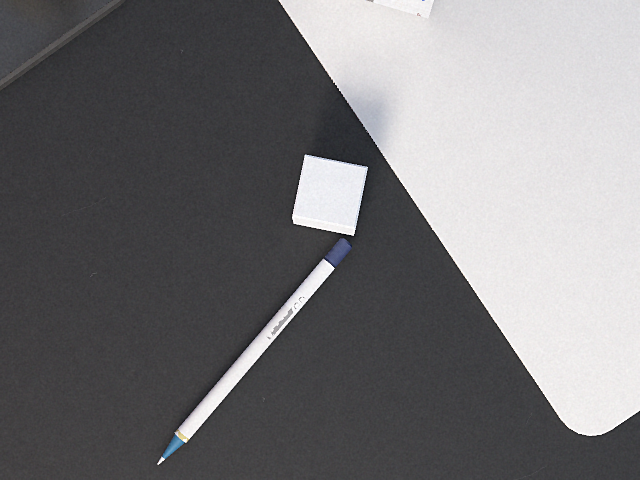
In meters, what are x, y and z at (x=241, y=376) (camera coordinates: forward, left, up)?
(0.499, 0.036, -0.062)

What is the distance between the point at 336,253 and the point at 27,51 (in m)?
0.17

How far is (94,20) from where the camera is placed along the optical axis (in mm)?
515

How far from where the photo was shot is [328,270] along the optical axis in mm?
502

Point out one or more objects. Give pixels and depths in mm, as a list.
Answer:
- cube [329, 195]: 483 mm

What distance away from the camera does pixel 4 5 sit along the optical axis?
51.3cm

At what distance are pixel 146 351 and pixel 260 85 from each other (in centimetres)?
13.5

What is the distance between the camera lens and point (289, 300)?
0.50 metres

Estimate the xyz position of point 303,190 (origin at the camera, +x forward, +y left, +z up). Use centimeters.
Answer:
(48.3, 0.7, 2.2)

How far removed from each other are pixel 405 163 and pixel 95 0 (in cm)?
16.4

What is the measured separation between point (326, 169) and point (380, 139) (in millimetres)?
41

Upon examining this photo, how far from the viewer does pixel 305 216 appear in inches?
18.99

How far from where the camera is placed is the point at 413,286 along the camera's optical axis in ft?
1.67

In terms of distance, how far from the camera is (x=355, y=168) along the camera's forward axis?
484 millimetres

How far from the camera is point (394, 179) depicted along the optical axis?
512 millimetres
